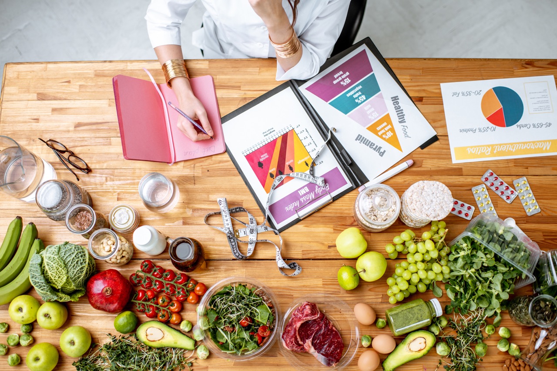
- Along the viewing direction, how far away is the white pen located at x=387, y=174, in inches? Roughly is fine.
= 39
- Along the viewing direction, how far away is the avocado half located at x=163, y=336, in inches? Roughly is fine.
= 36
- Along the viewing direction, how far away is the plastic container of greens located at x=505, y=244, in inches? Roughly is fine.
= 35
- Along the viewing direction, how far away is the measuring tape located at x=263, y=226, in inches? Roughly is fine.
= 38
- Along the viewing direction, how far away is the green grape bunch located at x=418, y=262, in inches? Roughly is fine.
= 37
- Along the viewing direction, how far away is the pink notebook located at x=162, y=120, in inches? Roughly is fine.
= 41
